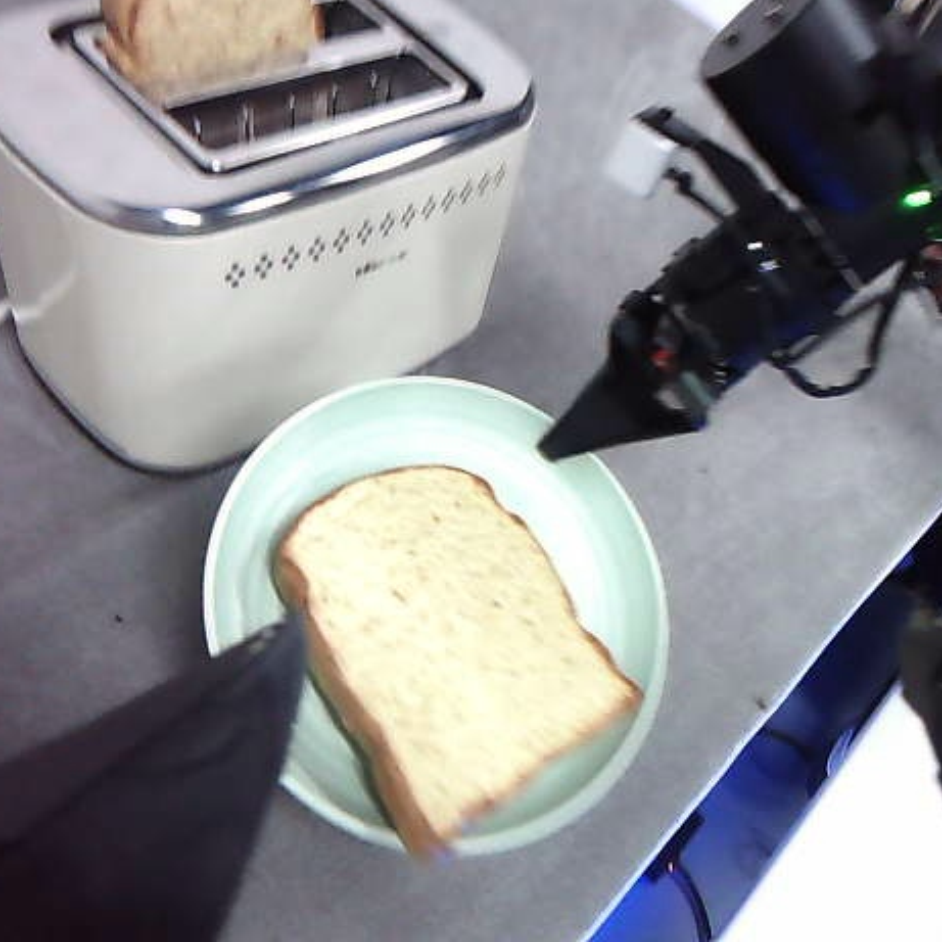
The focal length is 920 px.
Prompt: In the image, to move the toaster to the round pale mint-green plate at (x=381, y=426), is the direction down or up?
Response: Down.

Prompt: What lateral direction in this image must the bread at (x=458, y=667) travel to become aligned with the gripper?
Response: Right.

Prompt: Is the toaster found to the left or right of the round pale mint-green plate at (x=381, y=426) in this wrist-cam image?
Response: Left.

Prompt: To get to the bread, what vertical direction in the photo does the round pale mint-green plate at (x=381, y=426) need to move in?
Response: Down.

